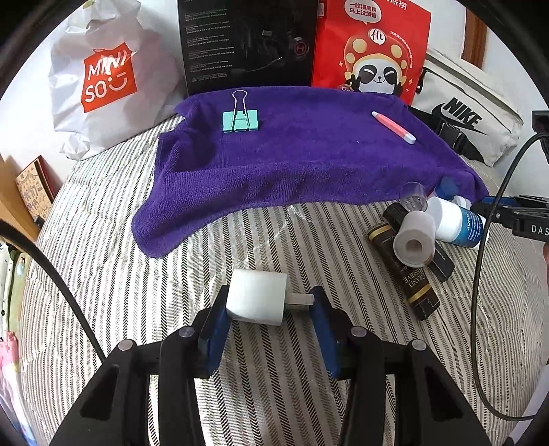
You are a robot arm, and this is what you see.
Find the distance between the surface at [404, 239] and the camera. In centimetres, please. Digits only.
11.5

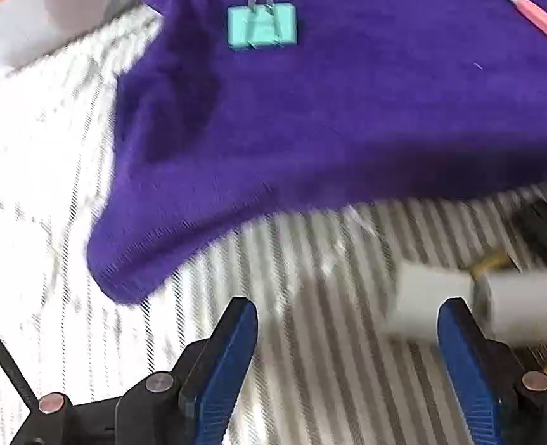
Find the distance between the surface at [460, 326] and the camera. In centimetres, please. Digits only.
9.0

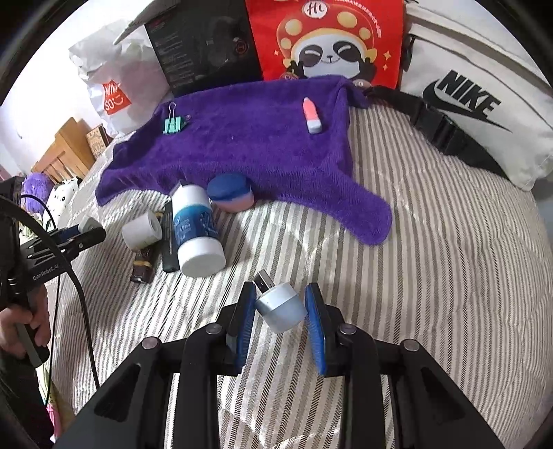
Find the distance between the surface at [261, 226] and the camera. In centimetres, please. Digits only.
17.9

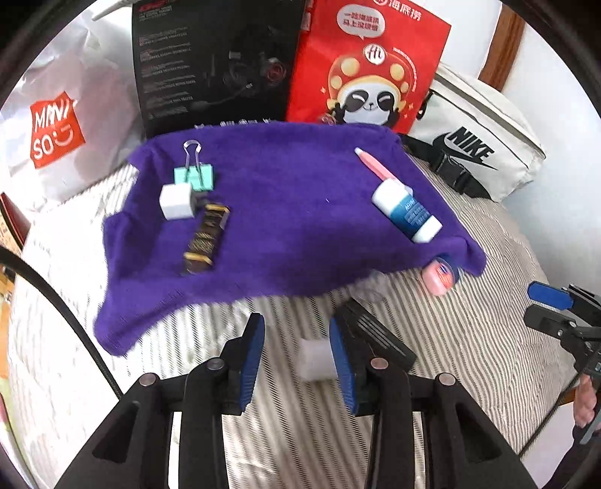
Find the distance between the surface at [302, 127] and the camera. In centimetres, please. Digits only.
26.5

